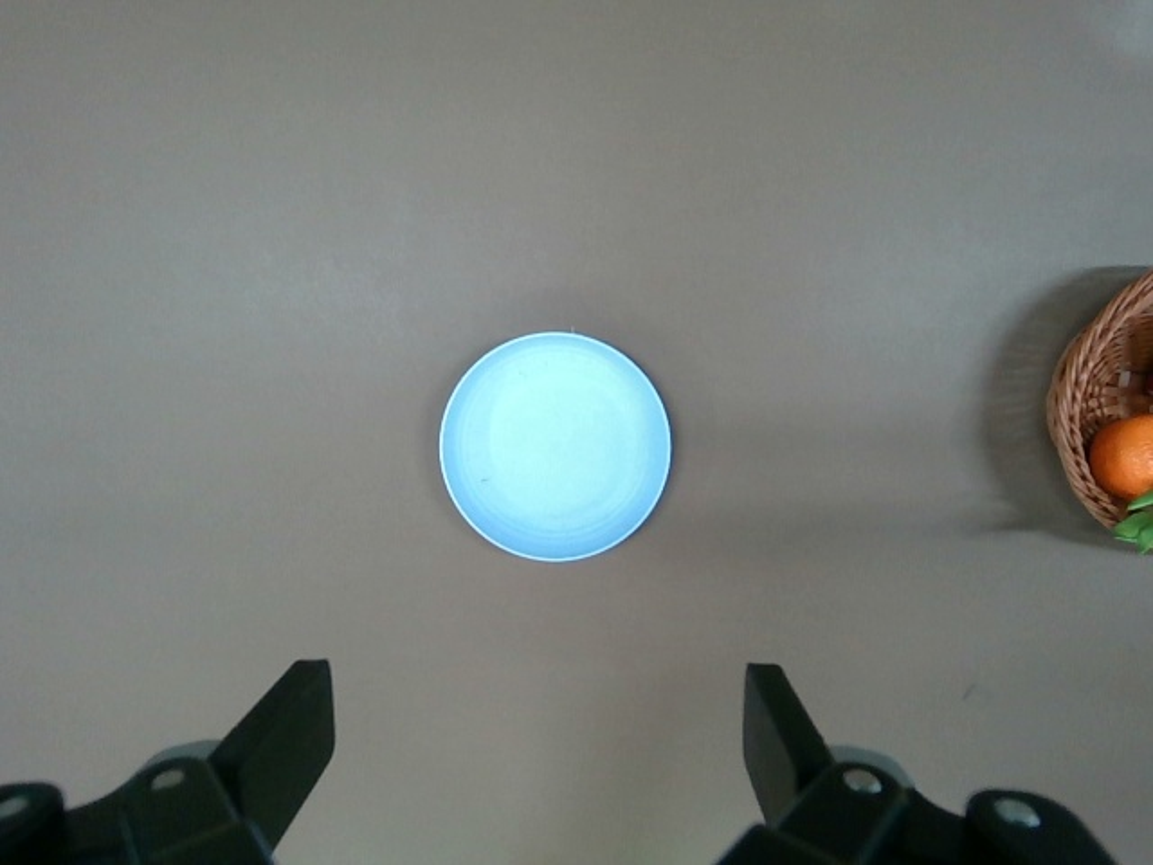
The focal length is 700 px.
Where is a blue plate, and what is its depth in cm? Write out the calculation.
Position in the image: (553, 431)
Edges: (440, 447), (671, 447)
Span in the image = 671 - 440 = 231 px
Actual span ≈ 19.8 cm
Distance = focal length * actual span / span in the image = 700 * 19.8 / 231 = 60.0 cm
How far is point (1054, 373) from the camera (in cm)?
58.5
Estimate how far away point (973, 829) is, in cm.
9.7
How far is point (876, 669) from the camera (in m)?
0.652
